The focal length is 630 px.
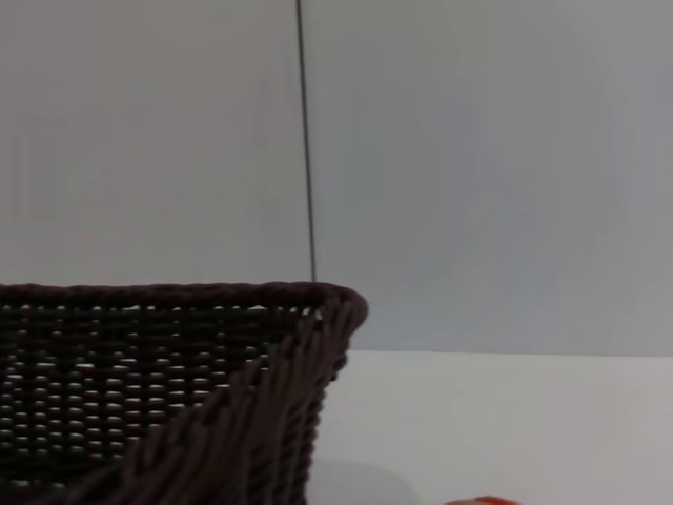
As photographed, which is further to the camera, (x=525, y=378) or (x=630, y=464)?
(x=525, y=378)

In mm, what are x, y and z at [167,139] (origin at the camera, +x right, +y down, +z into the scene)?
(-149, -97, 543)

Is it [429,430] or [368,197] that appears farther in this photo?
[368,197]

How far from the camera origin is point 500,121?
19.15 inches

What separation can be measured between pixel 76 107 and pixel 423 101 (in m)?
0.296

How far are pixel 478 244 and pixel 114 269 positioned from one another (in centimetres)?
32.5

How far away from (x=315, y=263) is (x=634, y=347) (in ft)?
0.877

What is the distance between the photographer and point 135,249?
1.881 ft

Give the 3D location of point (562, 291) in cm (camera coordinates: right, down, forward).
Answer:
(17.5, 3.0, 51.4)

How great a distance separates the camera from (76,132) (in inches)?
21.85

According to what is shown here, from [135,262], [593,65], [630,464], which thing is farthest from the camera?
[135,262]

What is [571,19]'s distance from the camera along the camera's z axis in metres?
0.458

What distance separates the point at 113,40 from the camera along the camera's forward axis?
530mm

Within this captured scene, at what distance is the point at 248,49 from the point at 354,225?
0.165 metres

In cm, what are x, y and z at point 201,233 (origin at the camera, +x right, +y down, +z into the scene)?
(-12.5, -1.8, 55.9)

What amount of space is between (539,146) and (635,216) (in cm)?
8.9

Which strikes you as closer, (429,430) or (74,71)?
(429,430)

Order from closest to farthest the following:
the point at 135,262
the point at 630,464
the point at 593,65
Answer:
the point at 630,464 < the point at 593,65 < the point at 135,262

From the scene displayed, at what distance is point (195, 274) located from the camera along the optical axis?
0.572m

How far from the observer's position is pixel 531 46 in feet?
1.535

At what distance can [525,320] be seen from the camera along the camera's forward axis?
0.526 meters

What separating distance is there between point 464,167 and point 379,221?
0.082 meters

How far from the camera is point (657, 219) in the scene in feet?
1.589
